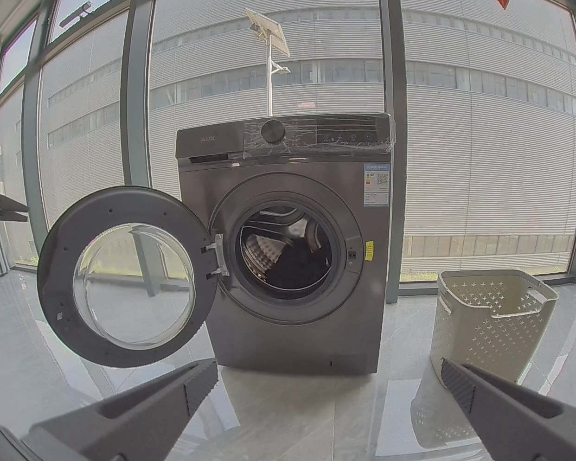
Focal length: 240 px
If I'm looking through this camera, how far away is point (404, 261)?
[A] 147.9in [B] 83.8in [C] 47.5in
C
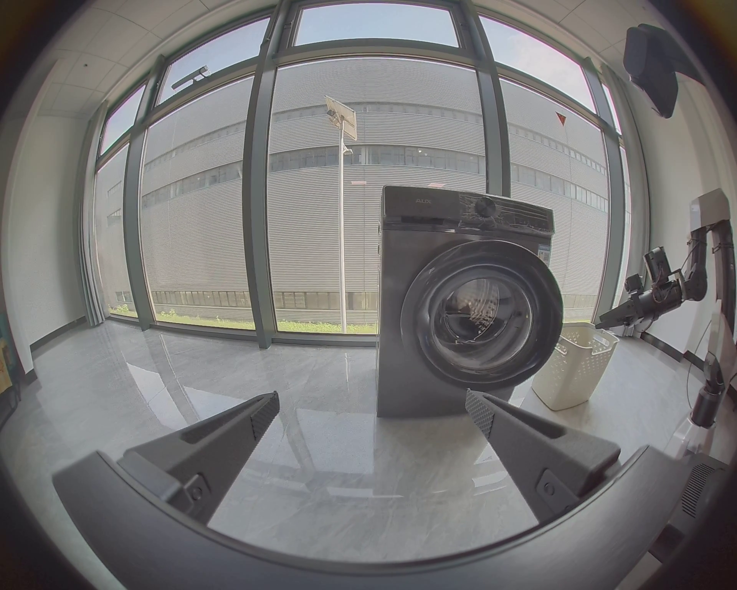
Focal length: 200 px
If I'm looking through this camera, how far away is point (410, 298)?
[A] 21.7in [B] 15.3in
A
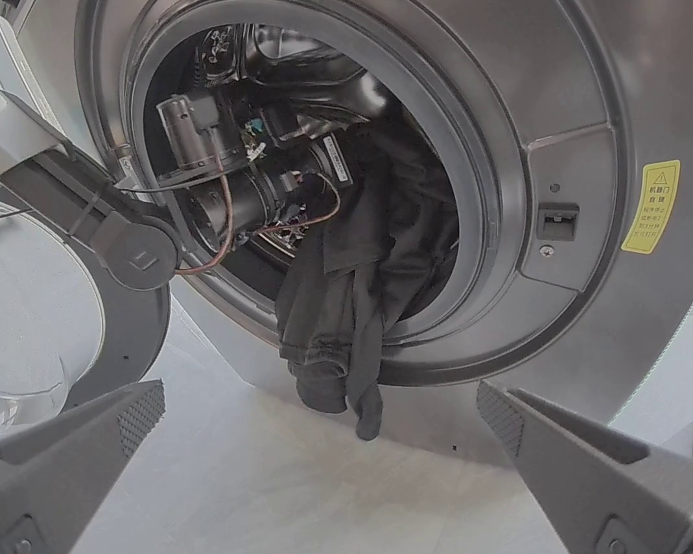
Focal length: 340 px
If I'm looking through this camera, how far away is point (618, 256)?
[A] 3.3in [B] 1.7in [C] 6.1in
C
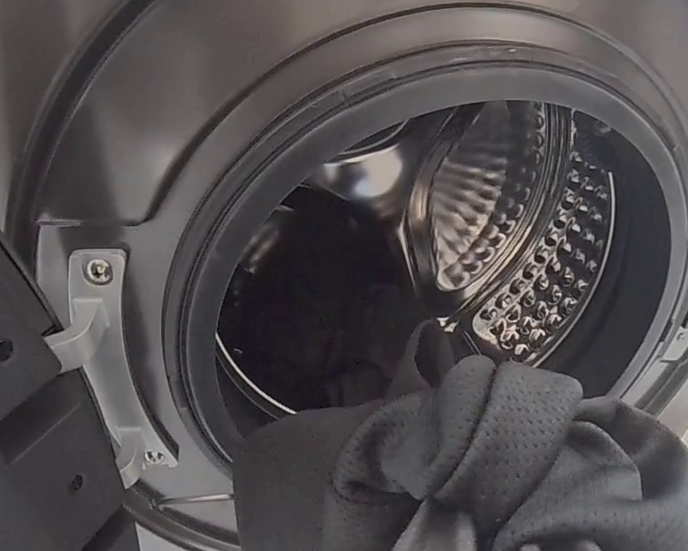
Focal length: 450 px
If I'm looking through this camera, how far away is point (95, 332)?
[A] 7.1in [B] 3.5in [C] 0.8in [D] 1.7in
A
